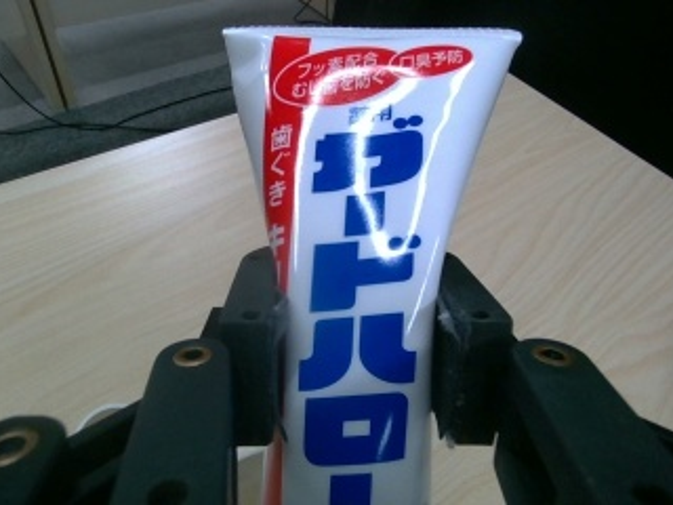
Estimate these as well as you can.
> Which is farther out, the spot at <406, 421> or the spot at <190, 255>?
spot at <190, 255>
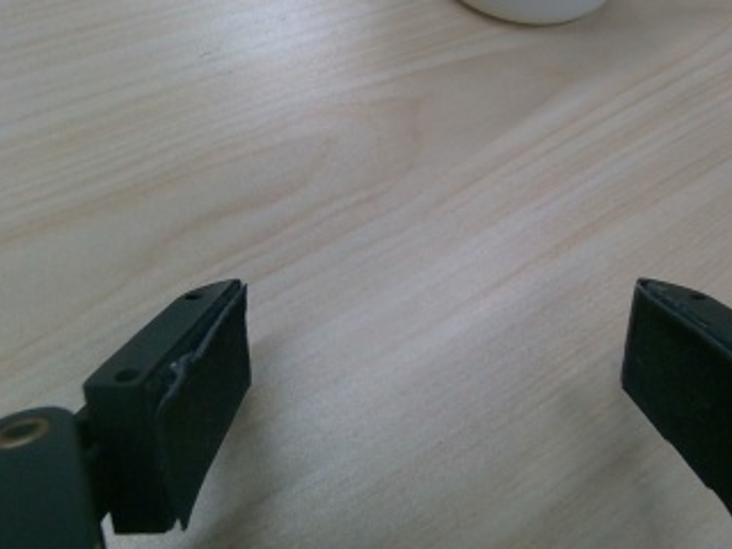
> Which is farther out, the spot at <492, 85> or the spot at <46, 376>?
spot at <492, 85>
